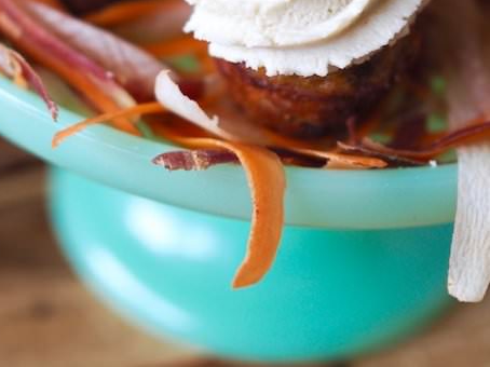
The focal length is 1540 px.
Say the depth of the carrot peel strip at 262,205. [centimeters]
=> Looks like 25.6 cm.
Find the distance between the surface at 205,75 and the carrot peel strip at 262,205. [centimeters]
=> Close to 4.7 cm.
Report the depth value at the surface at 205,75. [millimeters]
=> About 297 mm from the camera.
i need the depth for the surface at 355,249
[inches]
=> Close to 11.9 in.
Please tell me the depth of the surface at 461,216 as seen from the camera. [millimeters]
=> Close to 262 mm.
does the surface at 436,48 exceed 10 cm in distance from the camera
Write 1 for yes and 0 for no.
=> 1
